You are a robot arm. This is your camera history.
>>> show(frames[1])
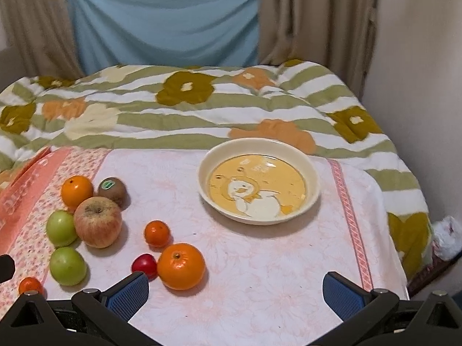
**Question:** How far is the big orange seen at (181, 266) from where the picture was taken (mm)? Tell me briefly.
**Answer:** Somewhere near 308 millimetres.

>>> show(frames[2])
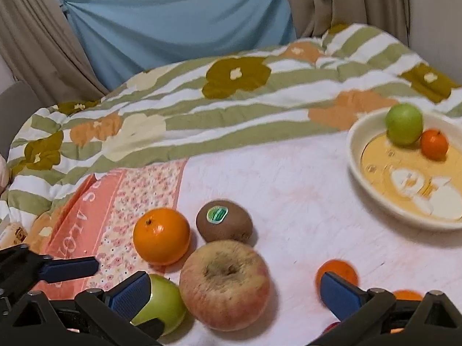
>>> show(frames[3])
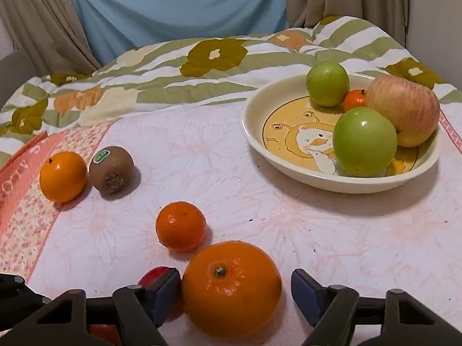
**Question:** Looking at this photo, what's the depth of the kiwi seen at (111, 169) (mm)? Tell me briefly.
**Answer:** Approximately 241 millimetres.

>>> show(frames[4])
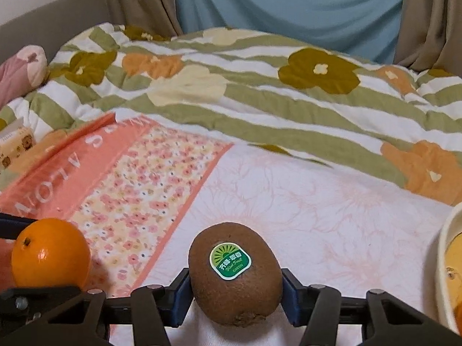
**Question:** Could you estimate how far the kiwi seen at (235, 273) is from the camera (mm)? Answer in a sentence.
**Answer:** It's roughly 117 millimetres from the lens.

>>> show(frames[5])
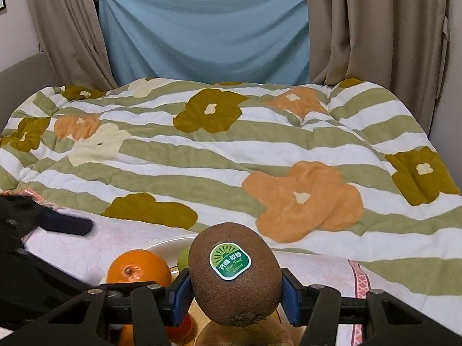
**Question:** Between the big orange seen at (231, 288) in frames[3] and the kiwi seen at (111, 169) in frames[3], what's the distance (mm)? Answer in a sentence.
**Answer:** I'd say 183 millimetres.

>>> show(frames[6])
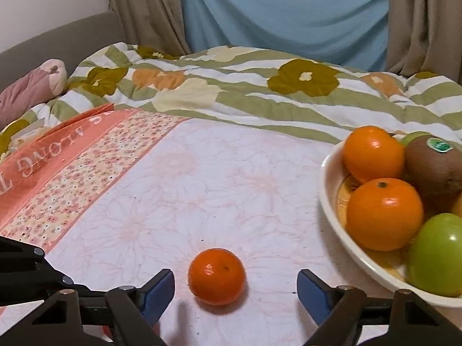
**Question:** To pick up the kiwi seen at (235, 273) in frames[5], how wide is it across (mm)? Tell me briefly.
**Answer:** Maybe 43 millimetres.

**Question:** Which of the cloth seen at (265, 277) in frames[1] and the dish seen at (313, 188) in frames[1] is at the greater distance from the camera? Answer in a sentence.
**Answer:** The dish lies farther out.

